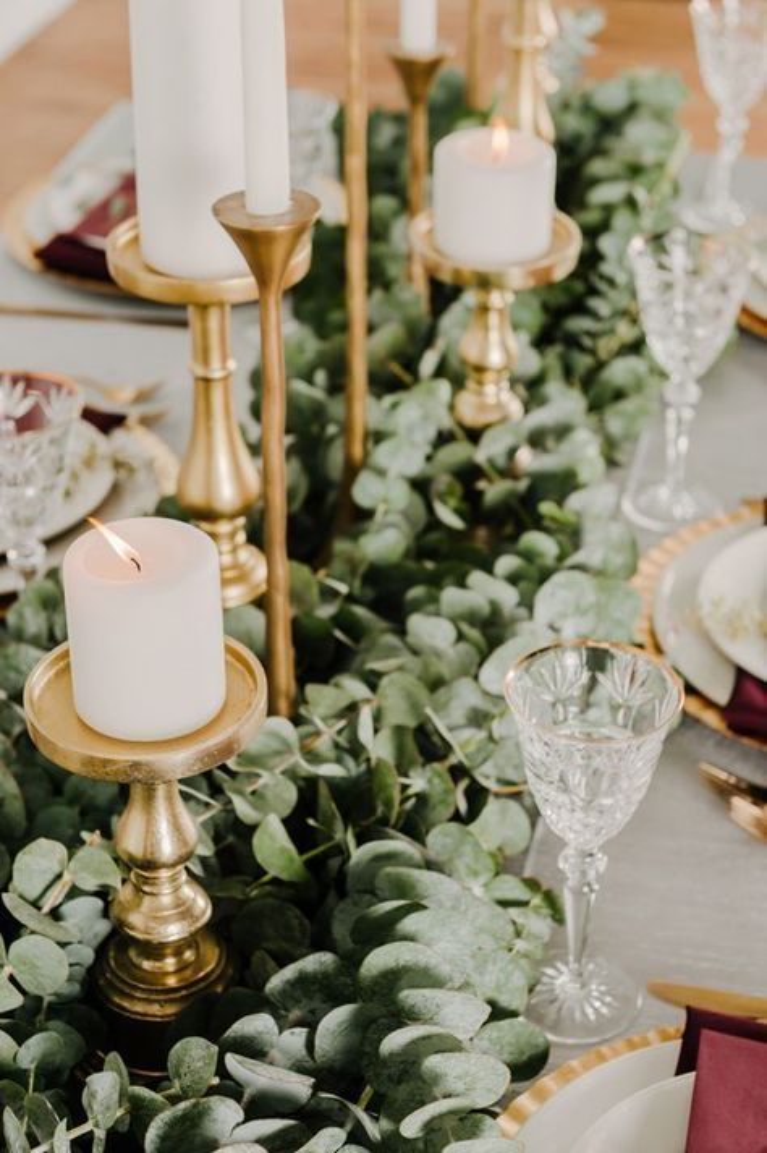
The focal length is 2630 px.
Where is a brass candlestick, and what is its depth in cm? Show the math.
Position in the image: (272, 284)
Edge pixels: (267, 216), (282, 711)
Size in the image = √((282 - 267)² + (711 - 216)²) = 495 px
True size ≈ 22.8 cm
Distance from the camera = focal length × true size / size in the image = 2630 × 22.8 / 495 = 121.1 cm
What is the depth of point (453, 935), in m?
1.143
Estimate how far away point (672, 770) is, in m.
1.414
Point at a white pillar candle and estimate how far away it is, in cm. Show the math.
Position in the image: (144, 629)
Edge pixels: (138, 519), (152, 739)
Size in the image = √((152 - 138)² + (739 - 519)²) = 220 px
True size ≈ 9.3 cm
Distance from the camera = focal length × true size / size in the image = 2630 × 9.3 / 220 = 111.2 cm
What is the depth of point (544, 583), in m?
1.413
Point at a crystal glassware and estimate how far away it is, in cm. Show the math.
Position in the image: (589, 802)
Edge pixels: (580, 1042), (596, 643)
Size in the image = √((596 - 580)² + (1042 - 643)²) = 399 px
True size ≈ 18.8 cm
Distance from the camera = focal length × true size / size in the image = 2630 × 18.8 / 399 = 123.9 cm
